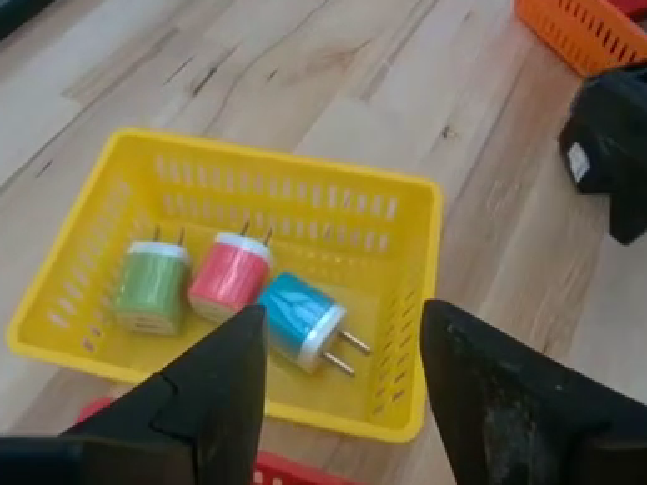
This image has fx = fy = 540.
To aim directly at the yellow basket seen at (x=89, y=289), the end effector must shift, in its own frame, down.
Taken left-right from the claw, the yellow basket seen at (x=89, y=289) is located 4 in to the left.
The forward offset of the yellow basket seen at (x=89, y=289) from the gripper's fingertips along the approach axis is 5 in.
